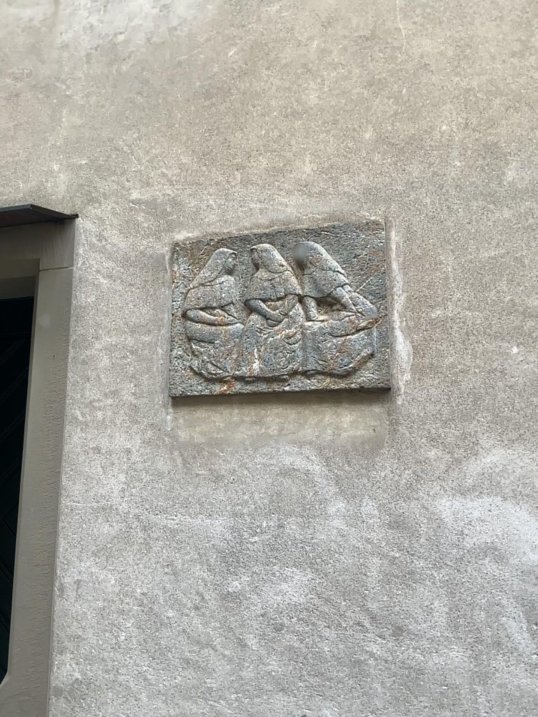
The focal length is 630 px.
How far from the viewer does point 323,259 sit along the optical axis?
85.1 inches

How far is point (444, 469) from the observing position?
1.95 meters

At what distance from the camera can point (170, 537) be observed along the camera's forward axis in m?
2.14

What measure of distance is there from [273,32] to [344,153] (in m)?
0.61

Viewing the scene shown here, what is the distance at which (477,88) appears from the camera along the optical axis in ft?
7.09

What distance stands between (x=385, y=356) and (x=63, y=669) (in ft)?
4.96

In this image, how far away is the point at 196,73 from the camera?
2.48 meters

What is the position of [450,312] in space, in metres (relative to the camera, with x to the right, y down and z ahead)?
(0.59, -0.15, 2.04)

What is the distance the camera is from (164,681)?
80.7 inches

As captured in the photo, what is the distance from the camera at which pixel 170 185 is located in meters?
2.41

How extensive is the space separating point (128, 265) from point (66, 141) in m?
0.65

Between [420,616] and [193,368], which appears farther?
[193,368]

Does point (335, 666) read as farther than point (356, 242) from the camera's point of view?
No

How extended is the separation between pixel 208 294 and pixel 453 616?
130 centimetres

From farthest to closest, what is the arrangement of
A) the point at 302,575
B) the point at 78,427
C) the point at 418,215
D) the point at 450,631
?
the point at 78,427, the point at 418,215, the point at 302,575, the point at 450,631

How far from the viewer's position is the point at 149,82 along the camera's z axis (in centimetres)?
253

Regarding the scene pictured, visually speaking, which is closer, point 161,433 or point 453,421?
point 453,421

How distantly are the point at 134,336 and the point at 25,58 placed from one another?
142 centimetres

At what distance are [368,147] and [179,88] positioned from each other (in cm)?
82

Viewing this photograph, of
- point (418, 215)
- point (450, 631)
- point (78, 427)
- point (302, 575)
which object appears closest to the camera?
point (450, 631)

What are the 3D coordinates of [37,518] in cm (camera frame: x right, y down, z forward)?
(-84, 58, 229)

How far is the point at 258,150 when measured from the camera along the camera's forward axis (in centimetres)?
234

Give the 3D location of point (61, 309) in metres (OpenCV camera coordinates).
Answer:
(-0.80, -0.19, 2.40)
